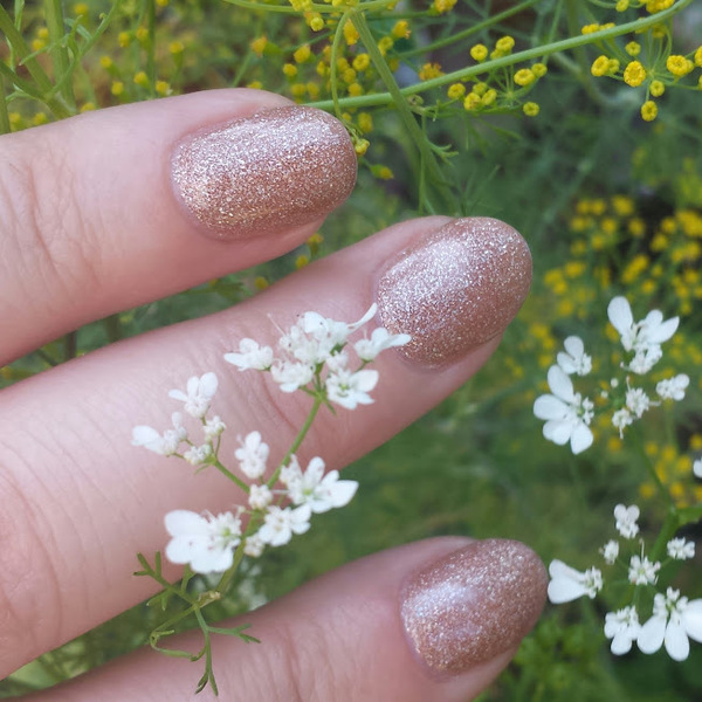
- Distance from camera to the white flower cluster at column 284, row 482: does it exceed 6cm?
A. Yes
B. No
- A
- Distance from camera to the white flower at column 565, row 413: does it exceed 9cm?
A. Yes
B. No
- A
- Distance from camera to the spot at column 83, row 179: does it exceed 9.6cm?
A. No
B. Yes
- B
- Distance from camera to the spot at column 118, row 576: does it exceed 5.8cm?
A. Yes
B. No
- A
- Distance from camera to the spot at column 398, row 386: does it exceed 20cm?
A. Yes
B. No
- B
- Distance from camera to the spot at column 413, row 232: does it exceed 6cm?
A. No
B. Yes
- B
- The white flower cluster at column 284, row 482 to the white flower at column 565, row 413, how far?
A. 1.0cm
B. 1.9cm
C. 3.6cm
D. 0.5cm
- C
